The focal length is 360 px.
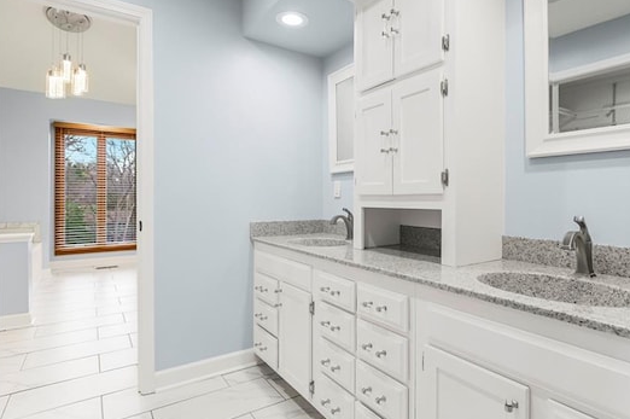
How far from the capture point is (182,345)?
2.44m

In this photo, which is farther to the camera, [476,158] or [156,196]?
[156,196]

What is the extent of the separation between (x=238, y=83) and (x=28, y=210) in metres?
4.79

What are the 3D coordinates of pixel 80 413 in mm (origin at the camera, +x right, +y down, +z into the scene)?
(-1279, 1116, 2100)

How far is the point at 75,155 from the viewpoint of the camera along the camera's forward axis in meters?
6.18

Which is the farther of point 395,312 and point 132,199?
point 132,199

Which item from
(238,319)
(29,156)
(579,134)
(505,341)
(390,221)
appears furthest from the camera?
(29,156)

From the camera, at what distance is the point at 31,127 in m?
5.59

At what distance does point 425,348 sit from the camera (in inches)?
50.5

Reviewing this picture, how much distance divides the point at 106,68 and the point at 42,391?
3.70 m

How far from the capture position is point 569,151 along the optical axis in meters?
1.41

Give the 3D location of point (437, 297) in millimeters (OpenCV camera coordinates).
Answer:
(427, 305, 1249)

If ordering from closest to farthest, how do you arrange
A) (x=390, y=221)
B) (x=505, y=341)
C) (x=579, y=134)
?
(x=505, y=341)
(x=579, y=134)
(x=390, y=221)

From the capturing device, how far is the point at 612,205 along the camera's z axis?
4.29 ft

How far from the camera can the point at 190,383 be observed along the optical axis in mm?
2424

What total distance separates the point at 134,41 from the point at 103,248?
397cm

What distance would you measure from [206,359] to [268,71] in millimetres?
2081

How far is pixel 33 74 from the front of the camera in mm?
4808

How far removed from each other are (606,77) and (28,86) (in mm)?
6603

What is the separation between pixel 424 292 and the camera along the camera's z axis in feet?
4.26

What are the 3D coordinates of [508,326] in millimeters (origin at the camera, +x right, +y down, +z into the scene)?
(557, 335, 1021)

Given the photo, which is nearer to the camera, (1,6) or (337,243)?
(337,243)

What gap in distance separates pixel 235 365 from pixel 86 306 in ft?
8.12
